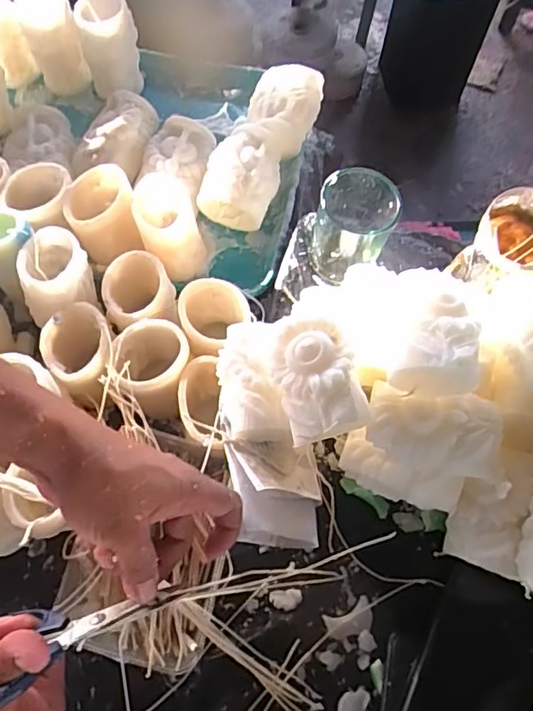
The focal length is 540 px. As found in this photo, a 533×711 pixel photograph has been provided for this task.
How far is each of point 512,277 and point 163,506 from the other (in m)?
0.321

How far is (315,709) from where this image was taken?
0.407 meters

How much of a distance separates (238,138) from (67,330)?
0.947ft

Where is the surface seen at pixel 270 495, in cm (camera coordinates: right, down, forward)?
(0.3, 10.5, 41.1)

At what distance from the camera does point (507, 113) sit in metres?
1.772

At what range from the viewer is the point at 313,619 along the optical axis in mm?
434

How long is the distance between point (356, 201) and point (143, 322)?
0.782 feet

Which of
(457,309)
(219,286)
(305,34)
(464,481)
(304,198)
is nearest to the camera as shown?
(457,309)

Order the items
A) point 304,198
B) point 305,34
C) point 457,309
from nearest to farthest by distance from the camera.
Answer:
point 457,309 < point 304,198 < point 305,34

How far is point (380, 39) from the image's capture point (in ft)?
6.141

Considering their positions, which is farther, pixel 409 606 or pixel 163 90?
pixel 163 90

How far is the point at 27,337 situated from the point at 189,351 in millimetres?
194

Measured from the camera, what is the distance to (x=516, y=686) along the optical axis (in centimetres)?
42.5

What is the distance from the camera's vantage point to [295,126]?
2.075 feet

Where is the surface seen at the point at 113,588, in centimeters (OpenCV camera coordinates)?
(-11.5, 17.6, 41.2)

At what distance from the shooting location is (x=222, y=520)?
1.248 ft

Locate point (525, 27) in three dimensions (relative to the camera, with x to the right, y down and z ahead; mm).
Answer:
(945, -1195, 1985)

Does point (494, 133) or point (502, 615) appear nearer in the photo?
point (502, 615)

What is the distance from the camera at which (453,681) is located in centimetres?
43.4

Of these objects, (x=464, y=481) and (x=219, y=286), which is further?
(x=219, y=286)

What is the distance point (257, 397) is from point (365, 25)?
1852mm

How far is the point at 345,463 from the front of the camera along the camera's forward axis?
45.1 cm

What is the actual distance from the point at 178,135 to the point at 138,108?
59 mm
